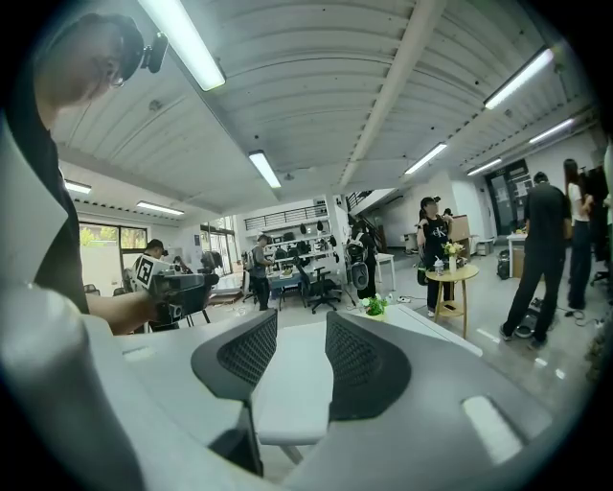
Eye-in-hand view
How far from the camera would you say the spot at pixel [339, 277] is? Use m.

approx. 3.007 metres

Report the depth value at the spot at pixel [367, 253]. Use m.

approx. 2.412 metres

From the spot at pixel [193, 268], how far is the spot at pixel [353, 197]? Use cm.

approx. 674.1 centimetres

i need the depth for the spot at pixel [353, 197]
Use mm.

approx. 5654 millimetres

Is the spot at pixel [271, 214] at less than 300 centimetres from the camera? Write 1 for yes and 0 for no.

0

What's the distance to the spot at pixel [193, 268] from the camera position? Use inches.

approx. 177.3 inches

